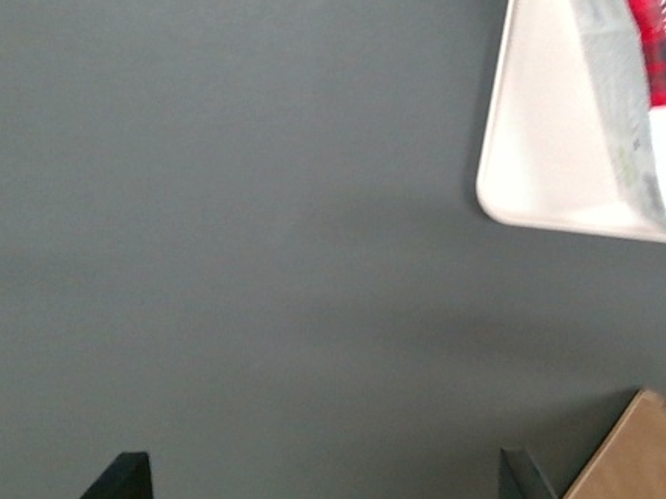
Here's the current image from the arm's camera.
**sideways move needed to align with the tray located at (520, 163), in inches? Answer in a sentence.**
In the left-right direction, the tray located at (520, 163) is displaced from the claw by 5.5 in right.

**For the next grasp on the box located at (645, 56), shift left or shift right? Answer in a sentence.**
The box located at (645, 56) lies to the gripper's right.

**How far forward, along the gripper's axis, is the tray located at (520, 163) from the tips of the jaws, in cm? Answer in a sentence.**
For the fingertips to be even with the tray located at (520, 163), the arm must advance 33.4 cm.

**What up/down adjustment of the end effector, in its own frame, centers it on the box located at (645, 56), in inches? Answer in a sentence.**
The up/down offset of the box located at (645, 56) from the tool axis, in the end effector's frame, is 5.6 in up.

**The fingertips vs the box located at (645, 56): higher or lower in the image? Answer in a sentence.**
In the image, the fingertips appear lower than the box located at (645, 56).

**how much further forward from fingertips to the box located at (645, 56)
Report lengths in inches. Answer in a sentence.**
The fingertips would draw level with the box located at (645, 56) after a forward move of 8.6 in.

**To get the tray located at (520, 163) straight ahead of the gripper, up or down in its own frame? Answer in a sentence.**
In the tool frame, pointing straight at the tray located at (520, 163) requires the gripper to move up.

